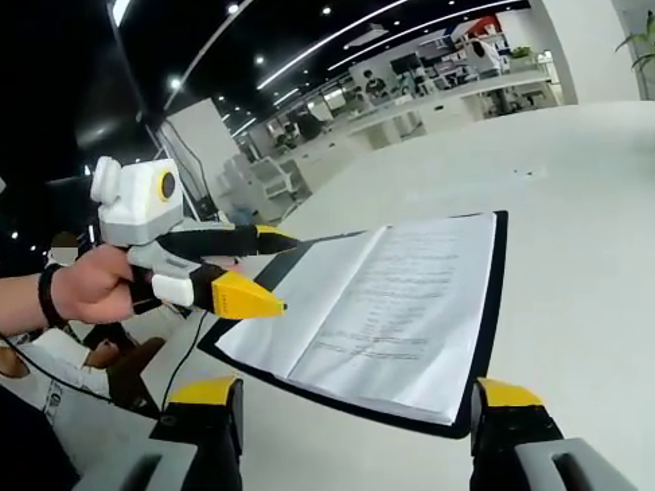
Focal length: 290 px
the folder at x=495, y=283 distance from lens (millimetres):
258
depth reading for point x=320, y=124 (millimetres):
4878
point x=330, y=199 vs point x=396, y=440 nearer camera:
point x=396, y=440
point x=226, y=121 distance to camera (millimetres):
4622
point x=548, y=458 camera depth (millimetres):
32
